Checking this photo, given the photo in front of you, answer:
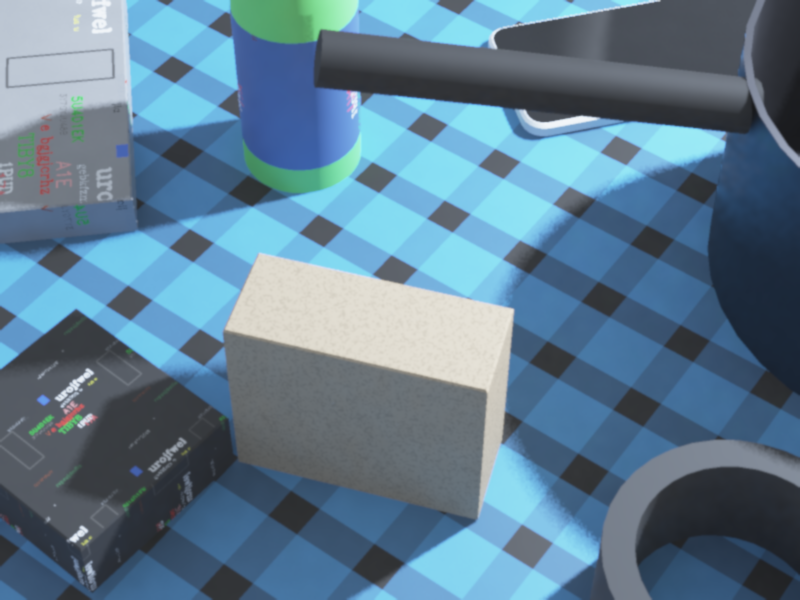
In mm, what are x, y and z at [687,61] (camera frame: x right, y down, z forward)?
(140, -116, 800)

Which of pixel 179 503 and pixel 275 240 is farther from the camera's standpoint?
pixel 275 240

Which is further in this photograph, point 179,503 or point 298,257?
point 298,257

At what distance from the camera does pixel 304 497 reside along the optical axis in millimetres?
649

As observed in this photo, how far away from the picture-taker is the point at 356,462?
0.64 metres

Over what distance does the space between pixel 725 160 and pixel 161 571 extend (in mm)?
285

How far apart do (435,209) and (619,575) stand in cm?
23.1

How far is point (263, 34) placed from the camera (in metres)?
0.68

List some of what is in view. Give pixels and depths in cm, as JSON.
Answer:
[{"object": "box", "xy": [368, 383], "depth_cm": 59.3}]

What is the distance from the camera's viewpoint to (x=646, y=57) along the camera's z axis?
80.1 cm

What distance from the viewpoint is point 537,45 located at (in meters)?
0.81

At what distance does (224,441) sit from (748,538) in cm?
20.7

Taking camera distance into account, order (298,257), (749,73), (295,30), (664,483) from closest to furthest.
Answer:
(664,483), (749,73), (295,30), (298,257)

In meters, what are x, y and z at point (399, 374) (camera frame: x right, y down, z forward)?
(0.000, 0.026, 0.584)

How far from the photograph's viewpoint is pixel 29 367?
650 millimetres

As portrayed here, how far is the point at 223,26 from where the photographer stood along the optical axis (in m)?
0.83

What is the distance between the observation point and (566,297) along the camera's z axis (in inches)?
28.15

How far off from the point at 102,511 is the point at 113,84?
24.2cm
